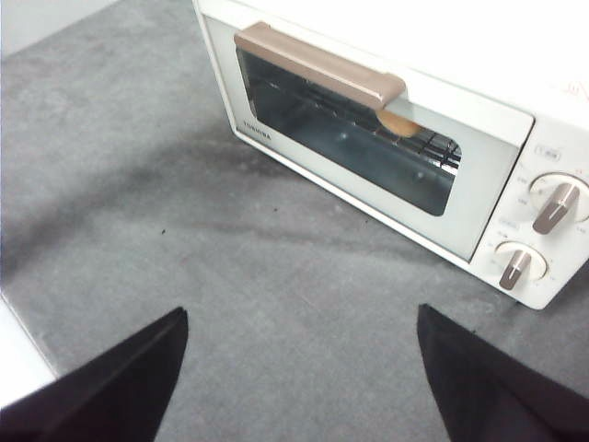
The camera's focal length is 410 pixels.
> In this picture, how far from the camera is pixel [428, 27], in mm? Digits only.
274
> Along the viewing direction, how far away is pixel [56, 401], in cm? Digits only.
7.5
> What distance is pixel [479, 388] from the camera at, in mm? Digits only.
87
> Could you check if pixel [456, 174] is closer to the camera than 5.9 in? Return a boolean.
false
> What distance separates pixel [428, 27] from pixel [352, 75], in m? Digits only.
0.057
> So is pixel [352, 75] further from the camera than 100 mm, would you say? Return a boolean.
true
